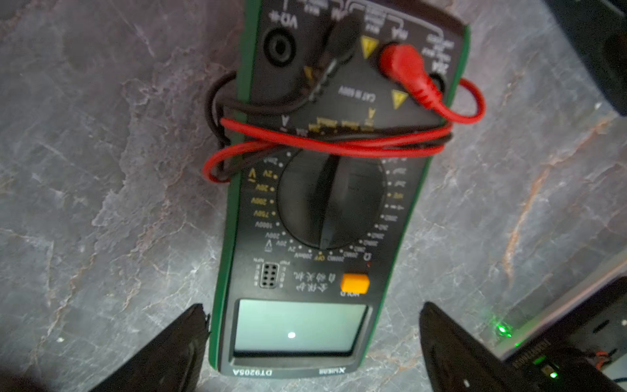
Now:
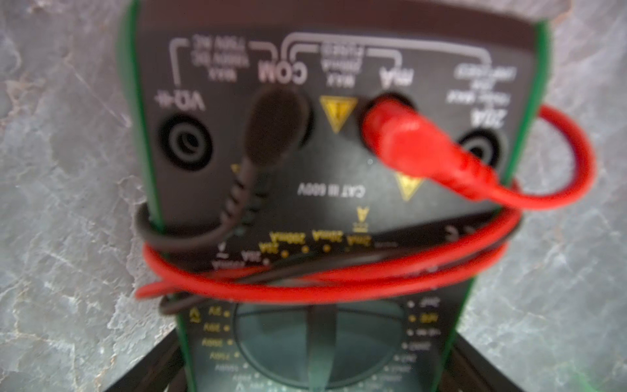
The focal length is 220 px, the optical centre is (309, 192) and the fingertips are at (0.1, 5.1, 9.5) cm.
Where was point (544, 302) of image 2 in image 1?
[444, 215]
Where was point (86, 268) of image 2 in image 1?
[79, 162]
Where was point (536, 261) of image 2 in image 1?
[438, 182]
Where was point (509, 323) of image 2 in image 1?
[422, 232]
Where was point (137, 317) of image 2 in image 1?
[122, 215]
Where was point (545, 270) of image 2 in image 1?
[444, 190]
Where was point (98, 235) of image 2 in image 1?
[95, 130]
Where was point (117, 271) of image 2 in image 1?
[109, 168]
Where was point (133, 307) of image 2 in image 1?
[119, 204]
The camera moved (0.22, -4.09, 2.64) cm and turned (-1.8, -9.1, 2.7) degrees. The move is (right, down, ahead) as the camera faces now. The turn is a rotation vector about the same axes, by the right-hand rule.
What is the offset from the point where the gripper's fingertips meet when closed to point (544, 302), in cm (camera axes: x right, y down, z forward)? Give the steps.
Same point in image 1: (444, 215)
Lens distortion: small
Without the rotation = (444, 215) rotated by (1.8, 9.1, -2.7) degrees = (498, 202)
Disparity in y = 202 − 302 = -100 px
Pixels from centre = 202 − 192 = 10 px
Depth = (focal length × move down − pixels from centre × move ahead) ÷ disparity = (220 × (-4.09) − 10 × 2.64) ÷ (-100) = (-899.8 − 26.4) ÷ (-100) = -926.2 ÷ (-100) = 9.3 cm
Right of the camera ≈ 9.9 cm
Down from the camera ≈ 4.3 cm
From the fingertips = (right, down, depth) − fingertips = (9.9, 4.3, 9.3) − (0.1, 5.1, 9.5) = (9.8, -0.8, -0.2) cm
Between the fingers? no
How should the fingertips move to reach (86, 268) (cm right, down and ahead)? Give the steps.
Same point in image 1: (79, 162)
Lens distortion: small, but non-square pixels can throw off triangulation
Depth by eye ≈ 9.1 cm
Right of the camera ≈ -9.3 cm
Down from the camera ≈ 2.9 cm
From the fingertips = (right, down, depth) − fingertips = (-9.3, 2.9, 9.1) − (0.1, 5.1, 9.5) = (-9.4, -2.2, -0.4) cm
Between the fingers? no
